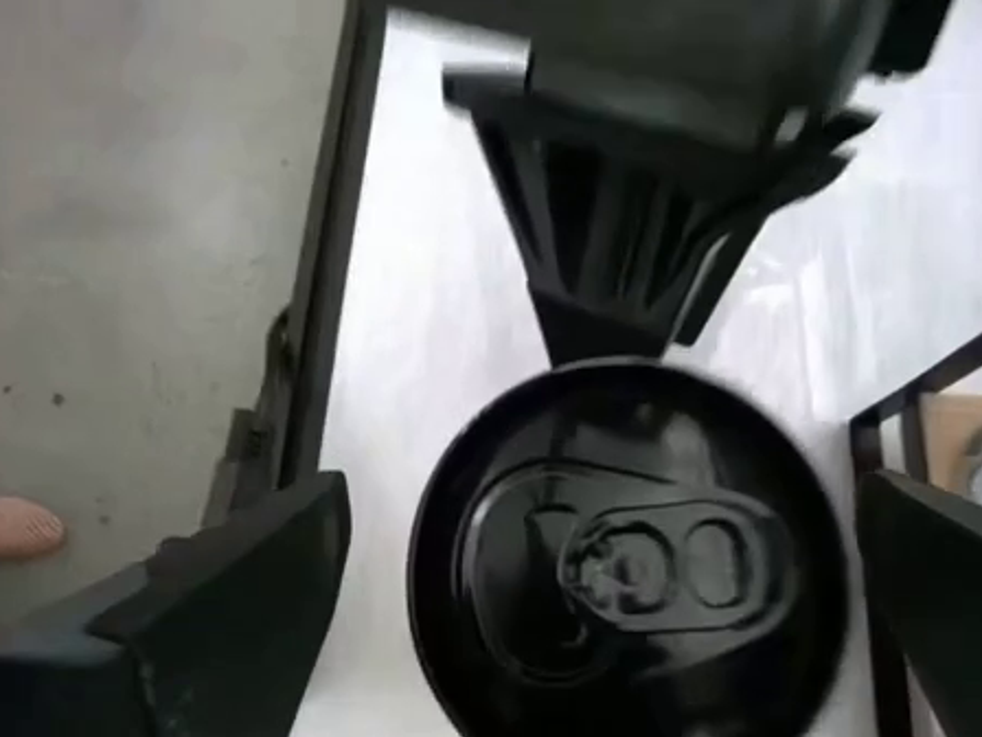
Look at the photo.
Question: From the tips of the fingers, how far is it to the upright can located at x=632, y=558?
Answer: 0.021 m

